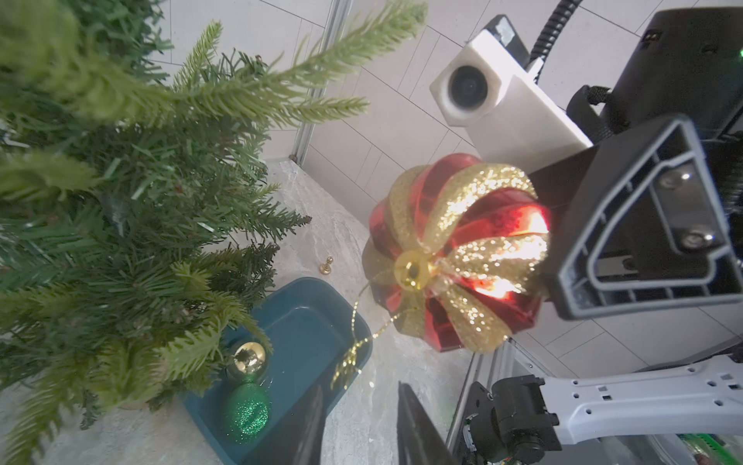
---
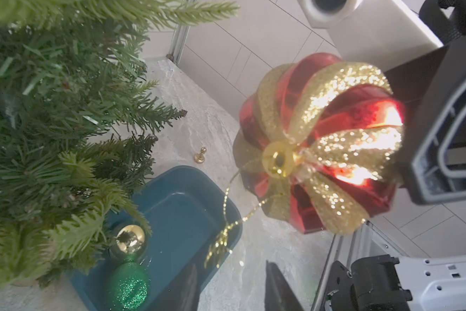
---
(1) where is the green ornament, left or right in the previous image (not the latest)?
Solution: left
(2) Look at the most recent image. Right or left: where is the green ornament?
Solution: left
